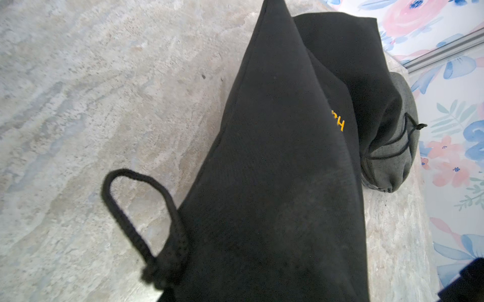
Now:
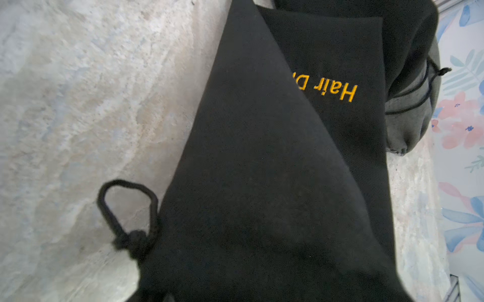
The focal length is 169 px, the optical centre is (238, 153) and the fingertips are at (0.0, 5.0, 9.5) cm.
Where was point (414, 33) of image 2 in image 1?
[384, 109]
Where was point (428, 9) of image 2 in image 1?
[393, 95]
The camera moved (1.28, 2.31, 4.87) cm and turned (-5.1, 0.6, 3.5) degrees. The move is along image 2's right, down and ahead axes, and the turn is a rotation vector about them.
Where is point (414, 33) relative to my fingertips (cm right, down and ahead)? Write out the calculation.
In image 1: (384, 109)
Lens distortion: small
Without the rotation = (384, 109) rotated by (5.1, -0.6, -3.5) degrees = (382, 84)
Parallax in y = 84 − 33 = 51 px
Pixels from centre = 84 − 153 = -69 px
Depth = (focal length × move down − pixels from centre × move ahead) ÷ parallax = (169 × 2.31 − (-69) × 4.87) ÷ 51 = (390.39 − (-336.03)) ÷ 51 = 726.42 ÷ 51 = 14.2 cm
Right of the camera ≈ 14.8 cm
Down from the camera ≈ -9.5 cm
Offset = (right, down, depth) − fingertips = (14.8, -9.5, 14.2) − (0.0, 5.0, 9.5) = (14.8, -14.5, 4.7) cm
Between the fingers? no
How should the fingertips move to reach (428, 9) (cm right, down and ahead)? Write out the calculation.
In image 1: (393, 95)
Lens distortion: small, but non-square pixels can throw off triangulation
Estimated depth ≈ 14.3 cm
Right of the camera ≈ 16.0 cm
Down from the camera ≈ -11.5 cm
Offset = (right, down, depth) − fingertips = (16.0, -11.5, 14.3) − (0.0, 5.0, 9.5) = (16.0, -16.5, 4.8) cm
Between the fingers? no
